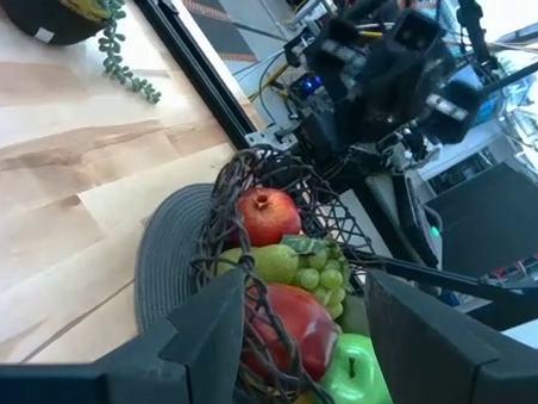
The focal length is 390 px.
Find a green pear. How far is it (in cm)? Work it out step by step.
Position in the image: (276, 258)
Edges: (276, 244), (276, 281)
Span in the image = 281 − 244 = 37 px
Physical span ≈ 3.4 cm
Depth = focal length × physical span / span in the image = 390 × 3.4 / 37 = 35.8 cm
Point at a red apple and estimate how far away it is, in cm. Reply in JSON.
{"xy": [266, 206], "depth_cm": 44.8}
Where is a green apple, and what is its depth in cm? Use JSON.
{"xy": [354, 383], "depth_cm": 33.5}
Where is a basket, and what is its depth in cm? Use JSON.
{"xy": [282, 167], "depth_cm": 56.2}
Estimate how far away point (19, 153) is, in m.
0.329
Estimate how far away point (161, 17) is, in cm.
67.6
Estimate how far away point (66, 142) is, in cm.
37.3
